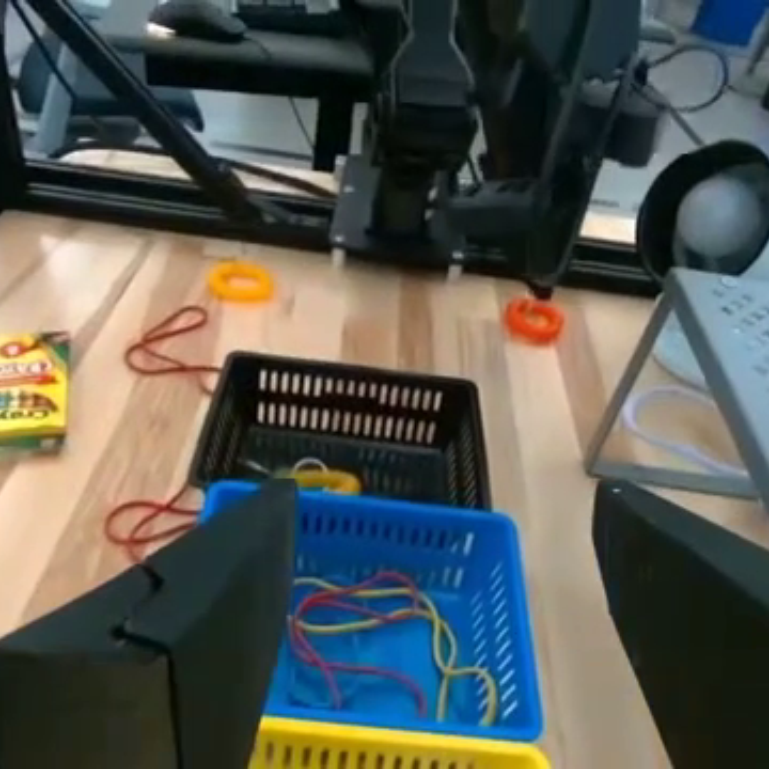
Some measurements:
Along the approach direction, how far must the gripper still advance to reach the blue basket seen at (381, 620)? Approximately 19.0 centimeters
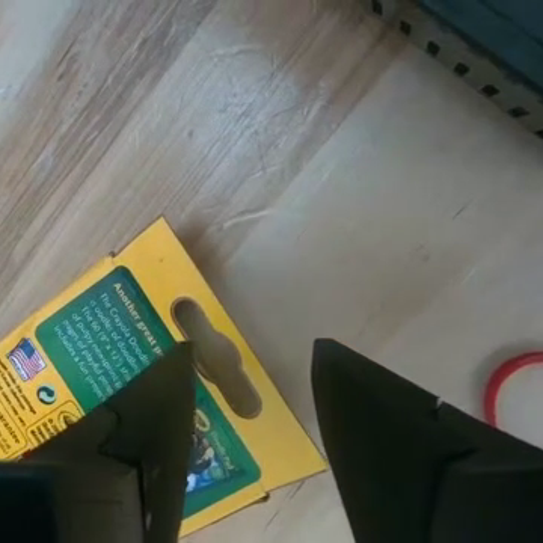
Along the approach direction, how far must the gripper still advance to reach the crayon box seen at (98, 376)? Approximately 1.4 centimeters
